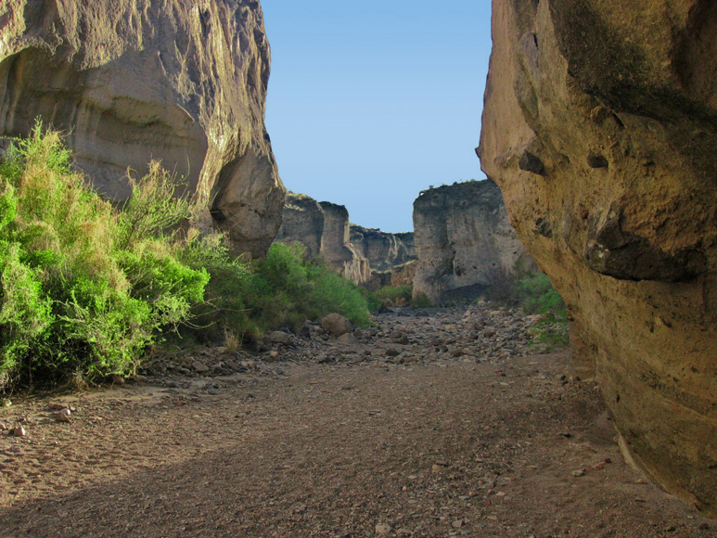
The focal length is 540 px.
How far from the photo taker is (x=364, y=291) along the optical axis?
2506cm

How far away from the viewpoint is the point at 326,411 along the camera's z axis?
5976 mm

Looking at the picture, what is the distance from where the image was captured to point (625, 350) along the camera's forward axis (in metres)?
3.47

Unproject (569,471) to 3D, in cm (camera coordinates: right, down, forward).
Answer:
(152, 146, 388)

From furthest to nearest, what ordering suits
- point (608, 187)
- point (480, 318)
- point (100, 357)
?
point (480, 318)
point (100, 357)
point (608, 187)

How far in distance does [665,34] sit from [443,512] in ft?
9.01

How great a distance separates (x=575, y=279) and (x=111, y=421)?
451 cm

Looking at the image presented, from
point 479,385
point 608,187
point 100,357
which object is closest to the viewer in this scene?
point 608,187

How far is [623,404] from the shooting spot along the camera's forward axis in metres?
3.72

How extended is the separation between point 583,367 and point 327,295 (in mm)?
9121

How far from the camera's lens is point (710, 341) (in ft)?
8.62

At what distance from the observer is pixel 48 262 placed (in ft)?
19.5

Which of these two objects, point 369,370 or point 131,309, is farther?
point 369,370

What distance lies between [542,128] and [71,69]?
8409 mm

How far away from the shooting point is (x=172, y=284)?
23.9ft

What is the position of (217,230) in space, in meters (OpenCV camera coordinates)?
(-3.38, -0.92, 12.92)

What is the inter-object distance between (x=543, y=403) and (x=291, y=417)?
8.98 ft

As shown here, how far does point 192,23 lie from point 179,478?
10.8 m

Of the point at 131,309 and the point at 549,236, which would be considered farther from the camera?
the point at 131,309

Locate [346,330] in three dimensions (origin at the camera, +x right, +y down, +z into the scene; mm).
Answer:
(-290, 1487, 12977)

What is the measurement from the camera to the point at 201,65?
11918 mm

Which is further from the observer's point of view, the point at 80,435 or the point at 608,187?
the point at 80,435

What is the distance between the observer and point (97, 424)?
511 centimetres
